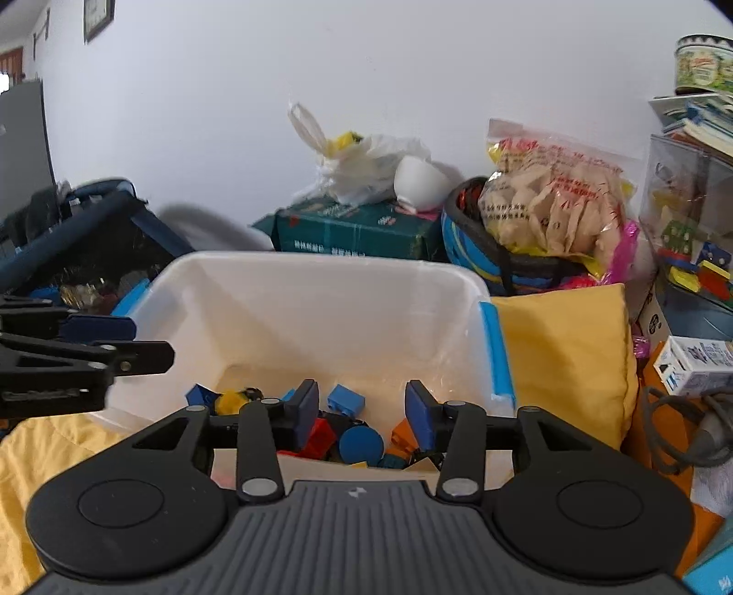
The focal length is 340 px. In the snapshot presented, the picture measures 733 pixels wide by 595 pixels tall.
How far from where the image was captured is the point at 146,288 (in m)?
0.251

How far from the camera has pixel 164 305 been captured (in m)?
0.262

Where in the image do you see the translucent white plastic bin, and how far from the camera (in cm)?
(321,275), 28.1 cm

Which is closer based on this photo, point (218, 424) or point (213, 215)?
point (218, 424)

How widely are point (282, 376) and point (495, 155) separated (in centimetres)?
47.4

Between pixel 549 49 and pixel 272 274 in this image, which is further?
pixel 549 49

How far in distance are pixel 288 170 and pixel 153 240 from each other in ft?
1.171

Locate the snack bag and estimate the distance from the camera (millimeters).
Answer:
(555, 202), 369 millimeters

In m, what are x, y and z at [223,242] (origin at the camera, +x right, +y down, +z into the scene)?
(-0.432, -0.207, 0.968)

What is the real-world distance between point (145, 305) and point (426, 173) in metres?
0.431

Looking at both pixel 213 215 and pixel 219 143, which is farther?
pixel 213 215

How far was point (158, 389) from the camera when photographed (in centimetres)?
24.8

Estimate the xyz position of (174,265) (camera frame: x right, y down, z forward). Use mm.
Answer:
(-173, -41, 276)

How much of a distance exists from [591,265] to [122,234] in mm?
845

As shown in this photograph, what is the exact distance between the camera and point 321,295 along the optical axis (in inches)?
11.54

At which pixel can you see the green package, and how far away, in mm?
(362, 231), 505 mm

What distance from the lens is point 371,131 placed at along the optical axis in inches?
23.59

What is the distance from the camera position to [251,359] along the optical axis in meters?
0.354

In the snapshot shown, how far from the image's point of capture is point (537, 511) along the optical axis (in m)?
0.045

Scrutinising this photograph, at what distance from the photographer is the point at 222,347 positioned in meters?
0.342
